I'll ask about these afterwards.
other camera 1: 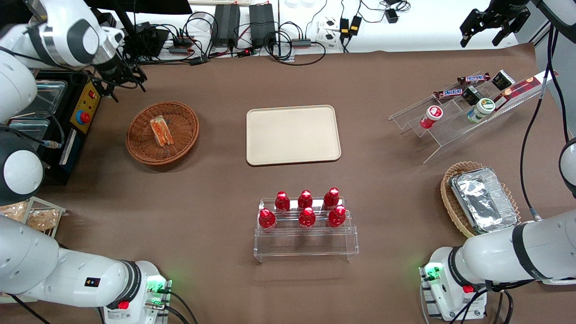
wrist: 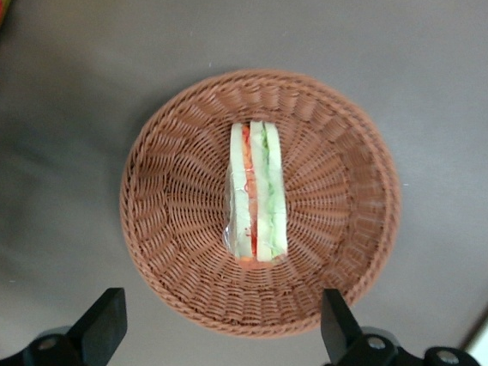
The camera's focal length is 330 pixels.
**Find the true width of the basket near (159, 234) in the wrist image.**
29.2 cm

